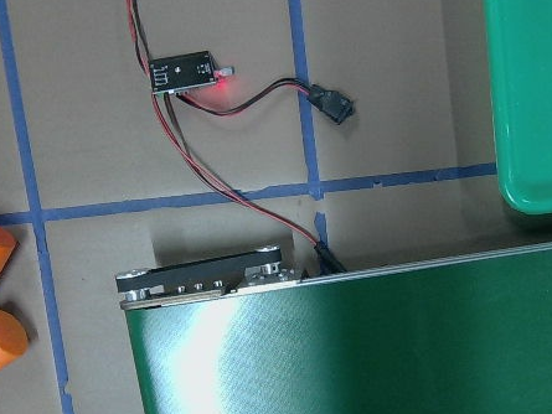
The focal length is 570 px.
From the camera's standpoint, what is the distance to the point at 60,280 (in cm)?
51.8

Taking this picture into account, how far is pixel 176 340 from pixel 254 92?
8.31 inches

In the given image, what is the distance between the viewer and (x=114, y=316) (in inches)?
20.24

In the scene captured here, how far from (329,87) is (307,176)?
7.6cm

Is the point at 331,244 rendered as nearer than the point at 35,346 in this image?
Yes

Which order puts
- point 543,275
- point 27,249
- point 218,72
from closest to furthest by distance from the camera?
point 543,275 < point 218,72 < point 27,249

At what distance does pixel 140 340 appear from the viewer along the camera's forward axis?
0.429m

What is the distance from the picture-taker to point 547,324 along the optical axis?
408mm

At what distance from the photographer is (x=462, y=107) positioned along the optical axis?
47.3 cm

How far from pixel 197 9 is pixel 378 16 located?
0.149 meters

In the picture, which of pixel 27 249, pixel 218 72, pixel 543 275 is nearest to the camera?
pixel 543 275

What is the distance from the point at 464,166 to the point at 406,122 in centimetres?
6.2

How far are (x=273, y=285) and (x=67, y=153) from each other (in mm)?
220

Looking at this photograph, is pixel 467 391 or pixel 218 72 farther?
pixel 218 72

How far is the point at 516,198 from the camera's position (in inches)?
17.76

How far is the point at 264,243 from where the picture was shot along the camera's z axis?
1.628 ft

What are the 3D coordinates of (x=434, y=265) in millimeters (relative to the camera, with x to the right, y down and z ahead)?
(116, 43, 410)

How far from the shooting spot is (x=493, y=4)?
44.7 centimetres

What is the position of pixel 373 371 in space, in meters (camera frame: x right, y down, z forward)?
(0.073, 0.122, 0.417)

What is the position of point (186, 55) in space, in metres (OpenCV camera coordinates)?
(-0.071, -0.122, 0.478)

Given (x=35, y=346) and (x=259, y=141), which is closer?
(x=259, y=141)

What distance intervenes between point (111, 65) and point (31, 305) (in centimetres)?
22.1

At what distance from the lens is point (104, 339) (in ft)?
1.697
